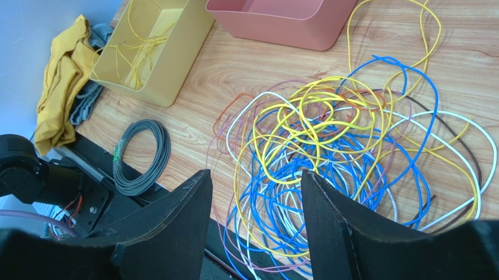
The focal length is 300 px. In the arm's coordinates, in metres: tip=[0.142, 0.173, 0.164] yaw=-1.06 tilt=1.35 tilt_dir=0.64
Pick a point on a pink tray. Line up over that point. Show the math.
Pink tray: at (301, 6)
Going straight down, the gripper lands at: (339, 224)
Gap right in the picture ≈ -0.015 m
Gap up in the picture ≈ 0.287 m
Picture right, in the arm's axes = (cos(yaw), sin(yaw)) = (cos(-1.06), sin(-1.06)) = (0.489, -0.872)
Picture up, in the arm's axes = (-sin(yaw), cos(yaw)) = (0.872, 0.489)
Move = gap right · picture right + gap up · picture up = -0.015 · (0.489, -0.872) + 0.287 · (0.872, 0.489) = (0.243, 0.153) m
Target = tip + move = (0.142, 0.173) + (0.243, 0.153) = (0.385, 0.326) m
Distance to move = √(0.243² + 0.153²) = 0.287 m
Lined up already (within 0.02 m)? 0.287 ≥ 0.02, so no
